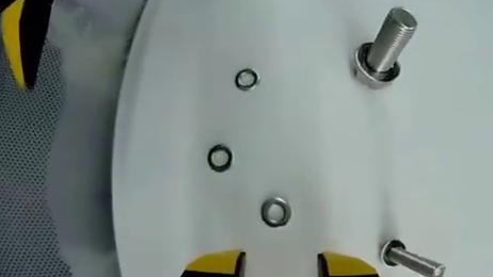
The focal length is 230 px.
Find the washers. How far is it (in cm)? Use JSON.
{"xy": [275, 211], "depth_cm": 14.5}
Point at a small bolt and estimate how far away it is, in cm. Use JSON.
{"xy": [412, 262], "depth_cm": 9.8}
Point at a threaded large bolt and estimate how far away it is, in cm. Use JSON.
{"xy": [384, 46], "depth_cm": 11.8}
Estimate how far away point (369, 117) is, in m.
0.153
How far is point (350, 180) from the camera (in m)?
0.145
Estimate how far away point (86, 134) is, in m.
0.159
